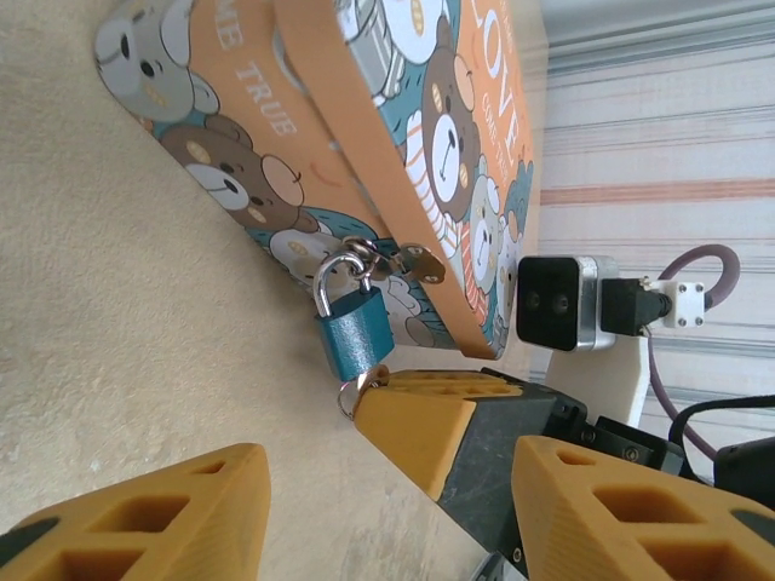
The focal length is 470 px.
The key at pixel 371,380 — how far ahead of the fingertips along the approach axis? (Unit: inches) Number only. 2.8
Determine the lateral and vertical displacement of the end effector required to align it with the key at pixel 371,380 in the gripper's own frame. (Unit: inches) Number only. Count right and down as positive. [-0.2, 1.4]
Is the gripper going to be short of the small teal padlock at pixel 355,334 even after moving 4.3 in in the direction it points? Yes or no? No
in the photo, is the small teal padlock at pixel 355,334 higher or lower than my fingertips Higher
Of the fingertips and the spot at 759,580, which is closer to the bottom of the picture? The spot at 759,580
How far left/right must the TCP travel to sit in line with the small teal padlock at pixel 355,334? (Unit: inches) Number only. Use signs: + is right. -0.4
